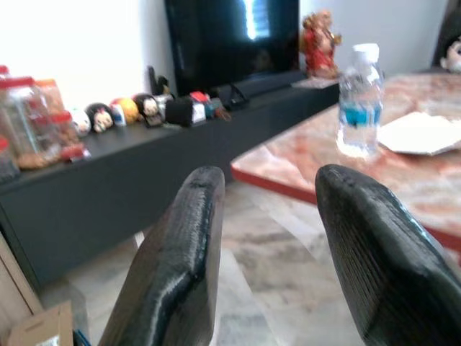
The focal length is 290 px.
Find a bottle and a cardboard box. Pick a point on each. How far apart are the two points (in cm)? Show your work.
Bottle: pixel (362, 81), depth ≈ 36.5 cm
Cardboard box: pixel (48, 328), depth ≈ 71.2 cm
Offset across the image ≈ 78.5 cm
Depth offset = 71.2 - 36.5 = 34.7 cm
Straight-line distance = √(offset across the image² + depth offset²) = √(78.5² + 34.7²) = 85.8 cm
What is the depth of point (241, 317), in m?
0.983
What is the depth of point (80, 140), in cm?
108.5
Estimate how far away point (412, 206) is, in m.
0.282
